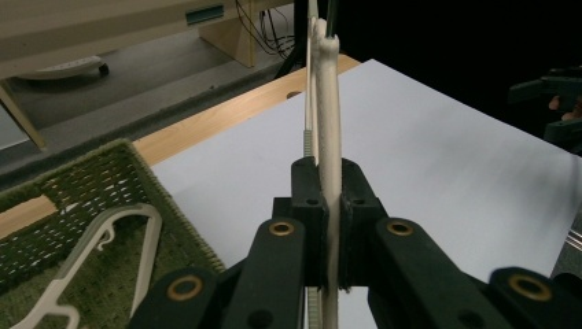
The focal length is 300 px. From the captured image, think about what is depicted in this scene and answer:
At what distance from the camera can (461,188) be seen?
476 millimetres

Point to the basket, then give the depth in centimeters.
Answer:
(84, 185), 32.2 centimeters

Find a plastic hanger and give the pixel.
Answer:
(327, 103)

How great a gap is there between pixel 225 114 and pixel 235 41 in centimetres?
143.8

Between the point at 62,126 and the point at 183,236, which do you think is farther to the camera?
the point at 62,126

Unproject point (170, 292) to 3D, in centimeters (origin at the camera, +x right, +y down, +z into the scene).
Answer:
(-2.3, 2.4, 5.7)

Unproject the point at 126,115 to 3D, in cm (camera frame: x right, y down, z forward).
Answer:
(-82.3, -24.5, 148.4)

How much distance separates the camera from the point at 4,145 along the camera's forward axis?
1186mm

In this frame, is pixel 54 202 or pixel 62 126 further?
pixel 62 126

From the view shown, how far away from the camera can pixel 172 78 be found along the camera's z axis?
1.734 m

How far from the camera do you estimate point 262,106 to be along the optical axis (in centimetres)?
61.8

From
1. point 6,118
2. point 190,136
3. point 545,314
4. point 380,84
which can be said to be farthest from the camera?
point 6,118

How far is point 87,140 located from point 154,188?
51.71 inches

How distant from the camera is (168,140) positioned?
0.530 meters

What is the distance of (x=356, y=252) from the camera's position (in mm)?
80

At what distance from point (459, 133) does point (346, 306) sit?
1.358ft

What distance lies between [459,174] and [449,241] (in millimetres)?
142

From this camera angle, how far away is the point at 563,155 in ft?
1.787

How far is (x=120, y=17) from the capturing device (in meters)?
1.237
